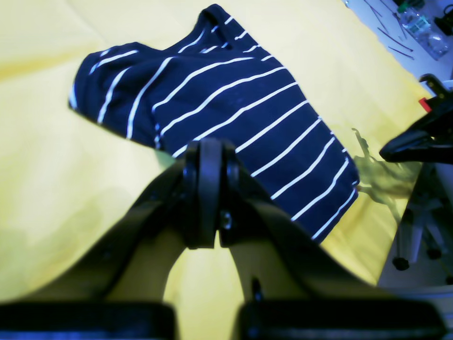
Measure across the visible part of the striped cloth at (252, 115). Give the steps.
Real span ≈ 32.6 cm
Edge pixels: (121, 45), (356, 171)
Span in pixels = sqrt((356 - 121)^2 + (171 - 45)^2) = 267 px
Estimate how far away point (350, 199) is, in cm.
31.4
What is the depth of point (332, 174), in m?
0.315
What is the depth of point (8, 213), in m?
0.178
